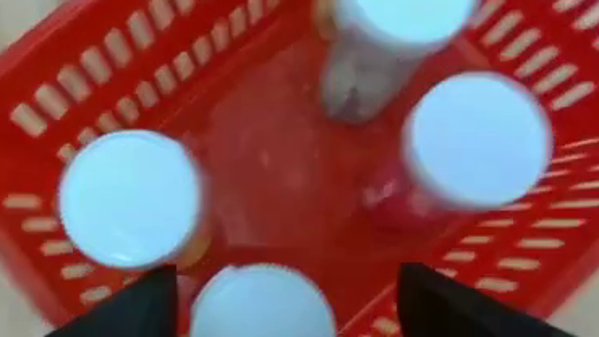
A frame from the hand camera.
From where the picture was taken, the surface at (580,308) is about 163 millimeters away.
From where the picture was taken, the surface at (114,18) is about 120 millimeters away.
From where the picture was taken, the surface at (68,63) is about 120 millimeters away.
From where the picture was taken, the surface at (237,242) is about 157 millimeters away.
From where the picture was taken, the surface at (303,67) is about 171 millimeters away.
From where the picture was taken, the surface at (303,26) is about 174 millimeters away.
